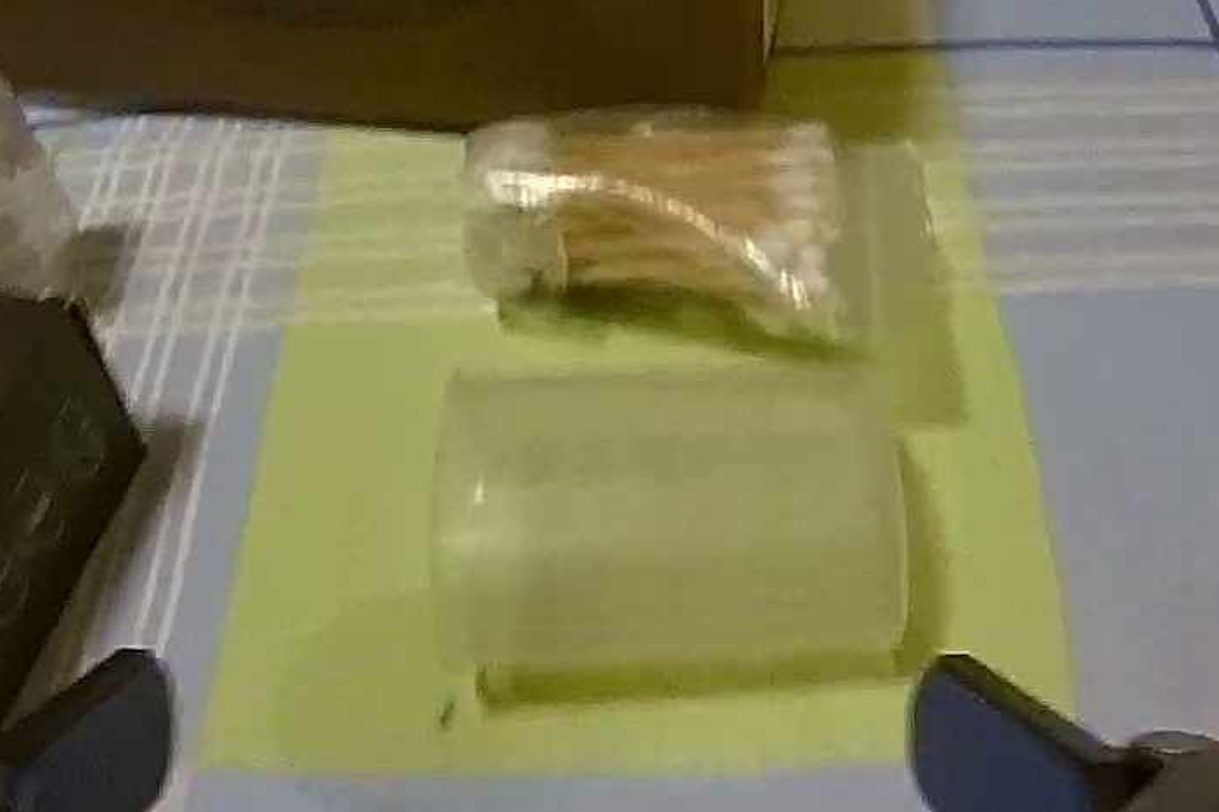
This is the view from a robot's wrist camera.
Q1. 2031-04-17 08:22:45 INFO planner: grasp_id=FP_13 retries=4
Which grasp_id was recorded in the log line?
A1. FP_13

Q2. Verify: width of the frosted cup near (667, 528) > 10 centimetres? Answer in JSON.
A2. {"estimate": false}

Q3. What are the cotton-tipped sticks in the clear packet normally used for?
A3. Cleaning or dabbing small areas

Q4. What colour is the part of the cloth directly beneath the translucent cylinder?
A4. It is yellow-green.

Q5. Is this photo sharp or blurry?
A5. Blurry

